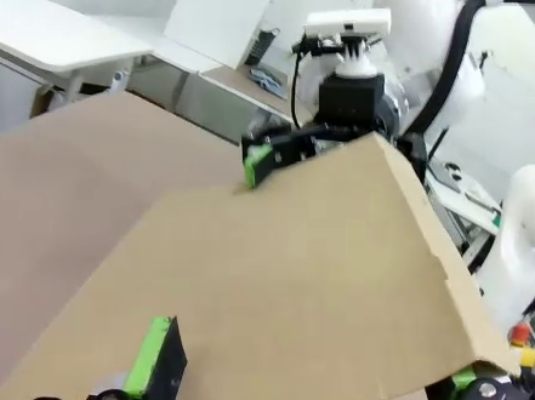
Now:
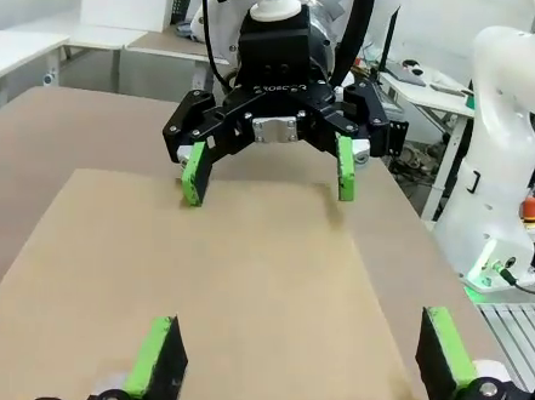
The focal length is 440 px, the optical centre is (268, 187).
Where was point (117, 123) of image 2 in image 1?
[186, 150]
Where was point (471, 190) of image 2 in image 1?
hidden
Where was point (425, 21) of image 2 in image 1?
[478, 130]
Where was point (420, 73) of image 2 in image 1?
[458, 179]
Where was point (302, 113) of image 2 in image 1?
hidden
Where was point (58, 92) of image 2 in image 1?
[139, 103]
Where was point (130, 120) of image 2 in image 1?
[197, 151]
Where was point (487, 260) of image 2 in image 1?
hidden
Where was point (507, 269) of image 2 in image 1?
hidden
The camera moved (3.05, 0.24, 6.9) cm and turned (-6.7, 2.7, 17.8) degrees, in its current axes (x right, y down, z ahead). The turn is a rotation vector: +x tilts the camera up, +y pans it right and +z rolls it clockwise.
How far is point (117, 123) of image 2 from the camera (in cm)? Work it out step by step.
Same point in image 1: (186, 150)
Lens distortion: too large to triangulate
Depth ≈ 59.0 cm
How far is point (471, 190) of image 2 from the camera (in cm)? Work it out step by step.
Same point in image 1: hidden, so can't triangulate
Depth ≈ 61.0 cm
